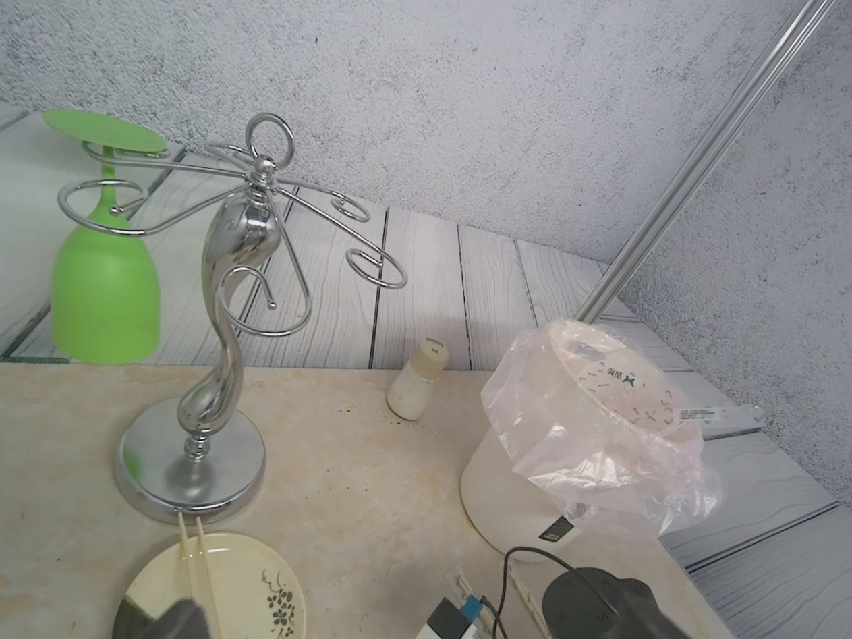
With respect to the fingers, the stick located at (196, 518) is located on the left.
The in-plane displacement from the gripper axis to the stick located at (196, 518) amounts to 19 cm left and 24 cm down.
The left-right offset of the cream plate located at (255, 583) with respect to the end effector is 13 cm left.
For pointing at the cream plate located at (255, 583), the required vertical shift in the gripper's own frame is down.
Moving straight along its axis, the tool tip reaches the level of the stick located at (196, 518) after 26 cm.
